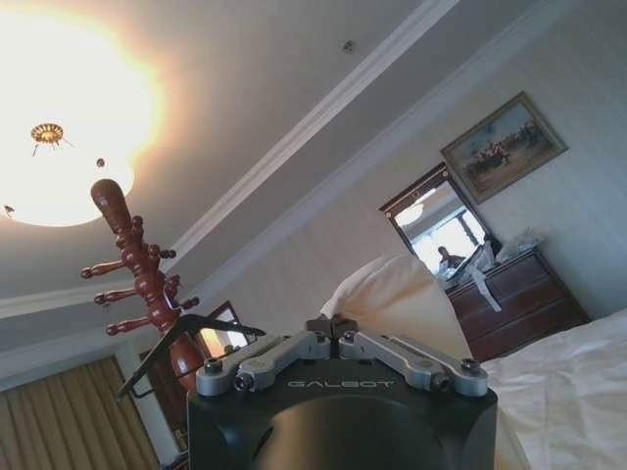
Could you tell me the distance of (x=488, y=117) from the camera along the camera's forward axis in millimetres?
3353

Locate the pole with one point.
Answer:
(142,274)

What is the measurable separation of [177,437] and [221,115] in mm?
3860

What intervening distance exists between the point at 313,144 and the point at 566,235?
221.1cm

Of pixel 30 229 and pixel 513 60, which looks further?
pixel 513 60

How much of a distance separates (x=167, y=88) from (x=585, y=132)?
3.12m

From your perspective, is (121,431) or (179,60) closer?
(179,60)

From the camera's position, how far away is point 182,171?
9.433ft

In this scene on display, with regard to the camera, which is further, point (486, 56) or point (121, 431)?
point (121, 431)

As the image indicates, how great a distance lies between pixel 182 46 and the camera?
1.91m

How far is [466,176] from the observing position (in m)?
3.47

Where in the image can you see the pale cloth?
(402, 299)

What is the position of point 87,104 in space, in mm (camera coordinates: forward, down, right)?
(1911, -674, -1116)

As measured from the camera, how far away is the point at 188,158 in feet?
9.06

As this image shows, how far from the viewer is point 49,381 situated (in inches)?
173.26

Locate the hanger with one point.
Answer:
(181, 338)

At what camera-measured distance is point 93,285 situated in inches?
149.07

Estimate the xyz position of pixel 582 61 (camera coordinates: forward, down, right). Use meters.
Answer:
(3.003, -1.400, 2.157)

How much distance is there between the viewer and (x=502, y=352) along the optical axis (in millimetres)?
2940

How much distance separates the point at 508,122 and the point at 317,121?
1.66 m
